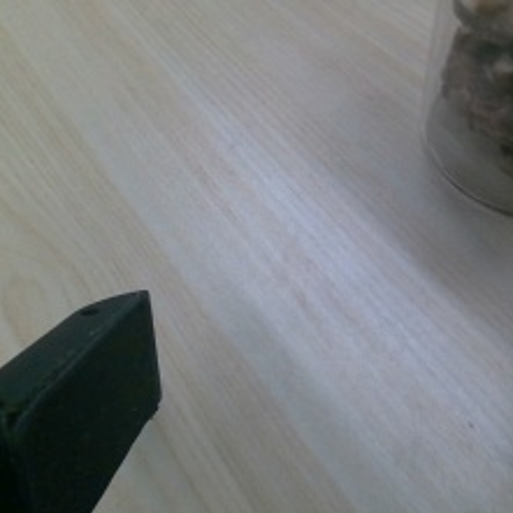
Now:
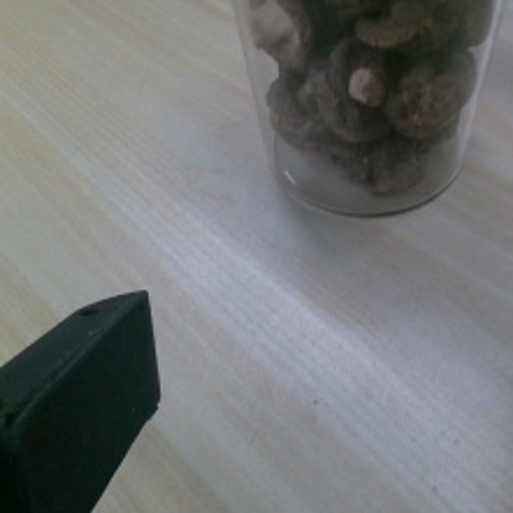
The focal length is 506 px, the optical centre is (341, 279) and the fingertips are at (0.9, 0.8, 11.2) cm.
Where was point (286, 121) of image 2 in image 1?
[479, 102]
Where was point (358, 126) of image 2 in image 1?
out of view
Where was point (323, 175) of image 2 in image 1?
[483, 166]
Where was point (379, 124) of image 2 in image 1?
out of view
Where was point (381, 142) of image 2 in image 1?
out of view
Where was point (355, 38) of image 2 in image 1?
out of view
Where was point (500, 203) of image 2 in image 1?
out of view
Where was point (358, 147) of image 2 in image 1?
out of view
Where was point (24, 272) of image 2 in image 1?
[152, 231]
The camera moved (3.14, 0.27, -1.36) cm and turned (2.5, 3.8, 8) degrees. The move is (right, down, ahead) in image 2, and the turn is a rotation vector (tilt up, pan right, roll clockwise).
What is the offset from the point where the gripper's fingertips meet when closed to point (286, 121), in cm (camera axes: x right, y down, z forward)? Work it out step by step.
In image 1: (479, 102)
Lens distortion: small
With the camera's turn undone = (479, 102) rotated by (-2.5, -3.8, -8) degrees = (418, 114)
Disparity in x = 418 - 286 = 132 px
Pixels from centre = 418 - 341 = 77 px
Depth = (focal length * move right - pixels from centre * move ahead) / disparity = (506 * 3.14 - 77 * (-1.36)) / 132 = (1588.84 - (-104.72)) / 132 = 1693.56 / 132 = 12.8 cm
Right of the camera = (x - centre x) * depth / focal length = (286 - 341) * 12.8 / 506 = -1.4 cm
Down from the camera = (y - centre y) * depth / focal length = (121 - 279) * 12.8 / 506 = -4.0 cm
Offset = (right, down, depth) - fingertips = (-1.4, -4.0, 12.8) - (0.9, 0.8, 11.2) = (-2.3, -4.8, 1.6) cm
Is that point where the fingertips would close? no
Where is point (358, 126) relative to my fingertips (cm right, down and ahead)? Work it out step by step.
In image 1: out of view, so can't triangulate
Depth by eye ~ 11.9 cm
Right of the camera = (x - centre x) * depth / focal length = (358 - 341) * 11.9 / 506 = 0.4 cm
Down from the camera = (y - centre y) * depth / focal length = (126 - 279) * 11.9 / 506 = -3.6 cm
Offset = (right, down, depth) - fingertips = (0.4, -3.6, 11.9) - (0.9, 0.8, 11.2) = (-0.5, -4.4, 0.7) cm
Is that point where the fingertips would close? no
